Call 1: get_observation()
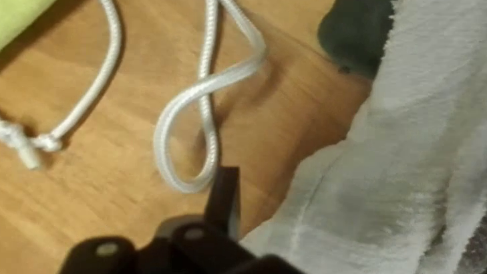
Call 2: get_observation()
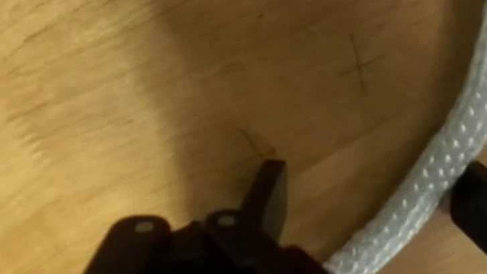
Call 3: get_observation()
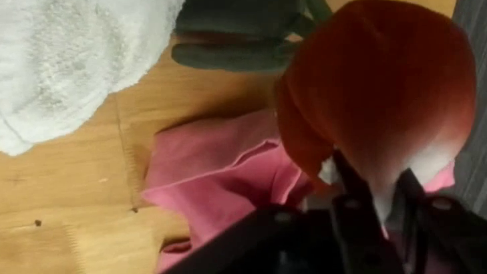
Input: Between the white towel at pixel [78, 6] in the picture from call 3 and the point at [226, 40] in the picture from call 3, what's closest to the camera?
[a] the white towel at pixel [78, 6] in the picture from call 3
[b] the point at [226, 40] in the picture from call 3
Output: [a]
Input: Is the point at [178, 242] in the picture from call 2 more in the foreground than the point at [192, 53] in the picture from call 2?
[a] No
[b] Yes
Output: [b]
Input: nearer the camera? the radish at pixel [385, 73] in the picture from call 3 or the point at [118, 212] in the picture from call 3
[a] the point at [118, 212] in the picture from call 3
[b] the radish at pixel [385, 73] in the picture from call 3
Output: [b]
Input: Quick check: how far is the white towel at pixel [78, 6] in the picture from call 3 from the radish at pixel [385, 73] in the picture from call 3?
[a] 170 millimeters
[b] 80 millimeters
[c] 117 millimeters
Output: [a]
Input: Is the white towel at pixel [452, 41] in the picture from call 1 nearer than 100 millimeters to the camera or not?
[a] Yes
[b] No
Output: [b]
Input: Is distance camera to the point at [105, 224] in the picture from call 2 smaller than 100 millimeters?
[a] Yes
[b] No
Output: [b]
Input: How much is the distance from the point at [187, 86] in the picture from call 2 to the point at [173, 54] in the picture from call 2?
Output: 11 millimeters
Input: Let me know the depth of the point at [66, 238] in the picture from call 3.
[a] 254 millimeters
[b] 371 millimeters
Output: [b]
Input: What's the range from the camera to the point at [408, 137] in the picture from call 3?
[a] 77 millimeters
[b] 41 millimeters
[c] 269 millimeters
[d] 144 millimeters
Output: [d]
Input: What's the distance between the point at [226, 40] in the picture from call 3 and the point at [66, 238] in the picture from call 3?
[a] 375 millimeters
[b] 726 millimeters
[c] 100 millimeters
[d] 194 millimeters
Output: [d]
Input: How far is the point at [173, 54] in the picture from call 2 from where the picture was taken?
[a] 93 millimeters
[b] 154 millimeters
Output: [b]
